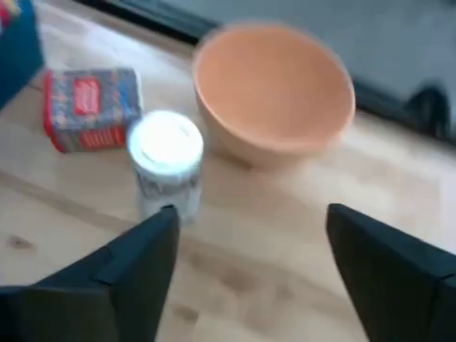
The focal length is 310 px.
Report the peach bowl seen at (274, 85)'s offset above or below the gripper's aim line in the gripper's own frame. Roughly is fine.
About 2 centimeters up.
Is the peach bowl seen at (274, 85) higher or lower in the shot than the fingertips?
The peach bowl seen at (274, 85) is higher in the shot.
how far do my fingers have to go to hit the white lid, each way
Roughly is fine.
5 centimeters to the left, 1 centimeter up and 9 centimeters forward in the hand's frame.
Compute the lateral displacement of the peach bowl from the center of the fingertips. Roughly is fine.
I'd say 4 centimeters to the right.
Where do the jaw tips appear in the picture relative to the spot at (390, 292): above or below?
In the picture, the jaw tips are above the spot at (390, 292).
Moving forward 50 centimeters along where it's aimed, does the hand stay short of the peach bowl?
No.
